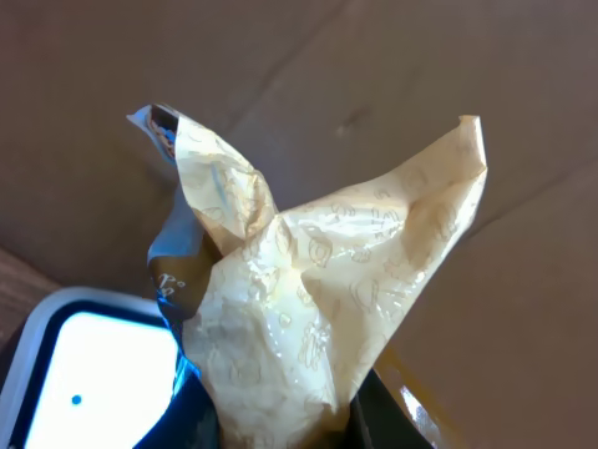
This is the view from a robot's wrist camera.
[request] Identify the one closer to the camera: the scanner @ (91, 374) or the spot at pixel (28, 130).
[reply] The scanner @ (91, 374).
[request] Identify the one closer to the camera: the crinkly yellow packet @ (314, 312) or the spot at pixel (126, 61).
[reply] The crinkly yellow packet @ (314, 312).
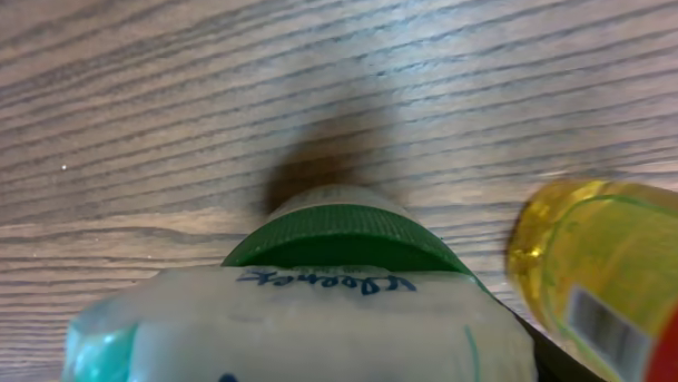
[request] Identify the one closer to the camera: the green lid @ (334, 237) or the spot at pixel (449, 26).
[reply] The green lid @ (334, 237).
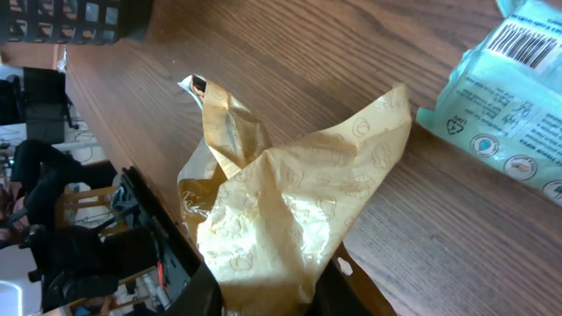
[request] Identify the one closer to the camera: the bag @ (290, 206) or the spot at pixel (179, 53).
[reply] The bag @ (290, 206).
